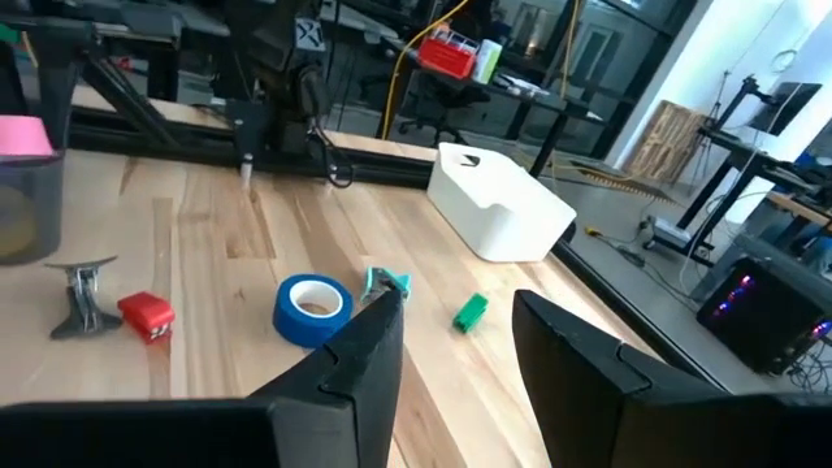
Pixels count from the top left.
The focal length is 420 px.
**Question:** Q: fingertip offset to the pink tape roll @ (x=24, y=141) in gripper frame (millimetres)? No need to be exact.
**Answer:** 263 mm to the left, then 18 mm up, then 169 mm forward

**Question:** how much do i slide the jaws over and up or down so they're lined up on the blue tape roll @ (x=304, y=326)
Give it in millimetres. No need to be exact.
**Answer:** 101 mm to the left, then 122 mm down

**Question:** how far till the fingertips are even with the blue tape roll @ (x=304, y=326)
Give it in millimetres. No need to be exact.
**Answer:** 177 mm

